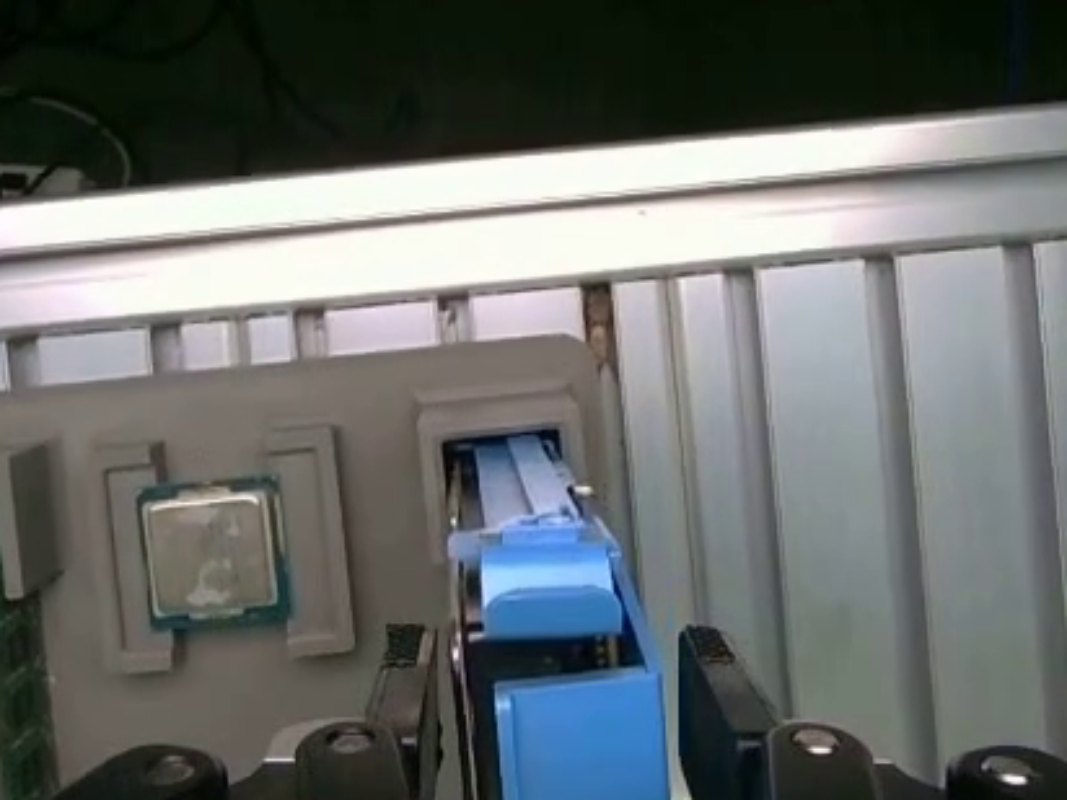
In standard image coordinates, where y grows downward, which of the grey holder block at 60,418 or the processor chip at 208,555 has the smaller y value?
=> the grey holder block
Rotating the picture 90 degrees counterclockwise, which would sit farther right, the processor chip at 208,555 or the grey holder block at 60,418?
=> the processor chip
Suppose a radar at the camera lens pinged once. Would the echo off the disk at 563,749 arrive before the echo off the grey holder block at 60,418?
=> yes
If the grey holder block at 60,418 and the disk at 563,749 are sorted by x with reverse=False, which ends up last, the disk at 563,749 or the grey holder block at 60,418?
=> the disk
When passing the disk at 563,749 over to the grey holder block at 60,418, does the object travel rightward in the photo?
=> no
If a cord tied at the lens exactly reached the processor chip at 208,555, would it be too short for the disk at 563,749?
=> no
